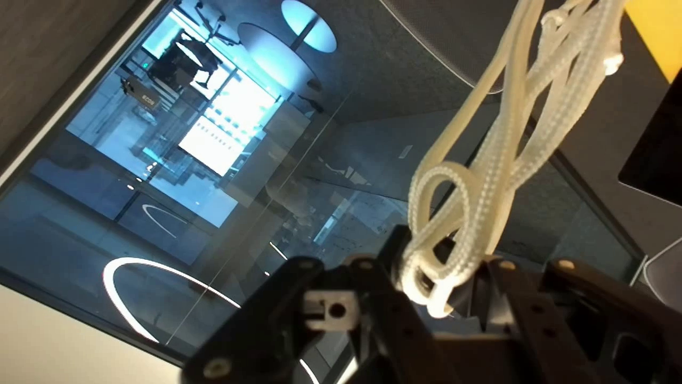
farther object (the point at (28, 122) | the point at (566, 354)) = point at (28, 122)
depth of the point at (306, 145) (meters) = 3.64
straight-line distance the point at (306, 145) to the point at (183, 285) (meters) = 1.62
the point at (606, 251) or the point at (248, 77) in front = point at (606, 251)
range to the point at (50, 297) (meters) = 1.61
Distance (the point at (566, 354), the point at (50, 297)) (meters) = 2.01
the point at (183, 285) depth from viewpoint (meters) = 3.32
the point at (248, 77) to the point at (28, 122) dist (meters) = 2.27
